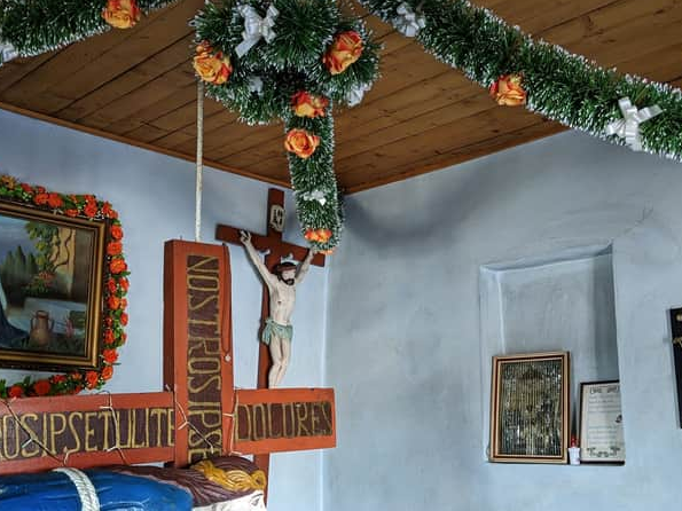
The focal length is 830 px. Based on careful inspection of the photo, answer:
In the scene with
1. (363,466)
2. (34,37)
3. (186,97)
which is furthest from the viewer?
(363,466)

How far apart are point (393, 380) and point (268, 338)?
1.93ft

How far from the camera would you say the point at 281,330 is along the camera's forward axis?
3.70 meters

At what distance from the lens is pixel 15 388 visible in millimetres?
2939

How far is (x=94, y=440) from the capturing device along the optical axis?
174 cm

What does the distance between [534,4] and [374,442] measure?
210 cm

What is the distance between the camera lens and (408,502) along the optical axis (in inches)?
139

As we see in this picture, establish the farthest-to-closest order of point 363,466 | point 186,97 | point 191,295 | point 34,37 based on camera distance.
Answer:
1. point 363,466
2. point 186,97
3. point 191,295
4. point 34,37

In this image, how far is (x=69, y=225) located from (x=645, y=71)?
2157mm

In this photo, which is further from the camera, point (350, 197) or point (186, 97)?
point (350, 197)

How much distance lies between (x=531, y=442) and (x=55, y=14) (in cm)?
236

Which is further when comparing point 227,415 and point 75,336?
point 75,336

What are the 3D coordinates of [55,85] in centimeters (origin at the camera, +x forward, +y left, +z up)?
(296, 100, 60)

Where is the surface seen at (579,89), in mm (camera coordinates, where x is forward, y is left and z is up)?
(1483, -430, 298)

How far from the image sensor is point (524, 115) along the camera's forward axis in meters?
3.15

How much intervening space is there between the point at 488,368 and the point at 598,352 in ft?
1.51

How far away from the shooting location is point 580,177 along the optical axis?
10.4ft

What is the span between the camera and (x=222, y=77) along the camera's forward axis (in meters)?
1.44

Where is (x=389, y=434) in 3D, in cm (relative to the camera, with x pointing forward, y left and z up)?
(367, -21, -79)

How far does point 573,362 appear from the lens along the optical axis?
3201mm

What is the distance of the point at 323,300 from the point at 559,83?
2.70 m

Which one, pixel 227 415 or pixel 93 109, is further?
pixel 93 109

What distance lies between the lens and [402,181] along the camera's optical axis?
12.8 feet
